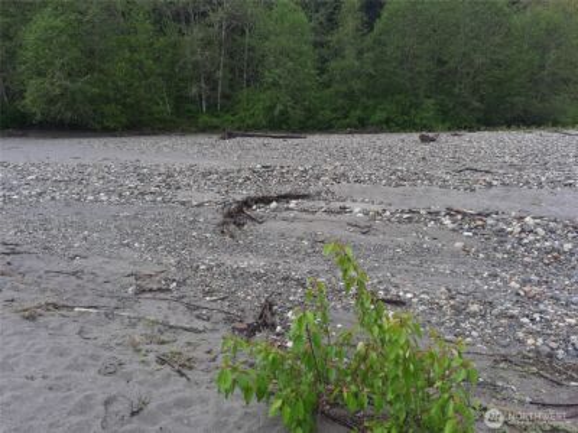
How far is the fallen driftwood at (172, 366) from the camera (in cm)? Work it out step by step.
Edge pixels: (155, 357), (190, 378)
Physical size ≈ 25.6 cm
Size in pixels = √((190 - 155)² + (378 - 357)²) = 41 px
Focal length ≈ 420 px
Depth = focal length × physical size / size in pixels = 420 × 25.6 / 41 = 262.2 cm
